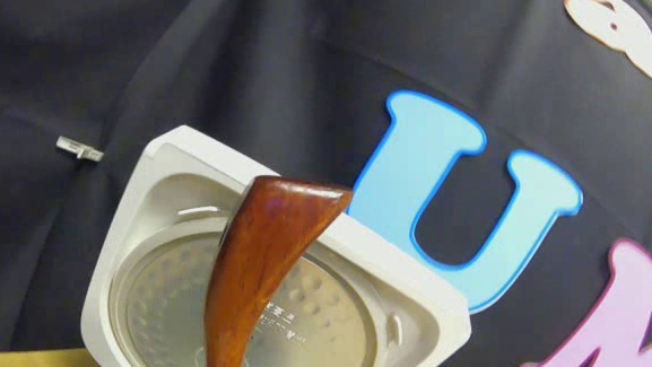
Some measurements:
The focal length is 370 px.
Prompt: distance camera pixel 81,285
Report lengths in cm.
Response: 54.7 centimeters

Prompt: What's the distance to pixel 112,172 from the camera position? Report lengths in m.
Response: 0.558 meters

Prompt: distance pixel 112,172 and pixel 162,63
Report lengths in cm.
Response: 24.0 centimeters

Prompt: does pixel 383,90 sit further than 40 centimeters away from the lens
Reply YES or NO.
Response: YES

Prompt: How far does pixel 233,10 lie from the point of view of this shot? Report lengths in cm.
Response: 57.1 centimeters

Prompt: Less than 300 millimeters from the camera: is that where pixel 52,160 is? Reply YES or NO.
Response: NO

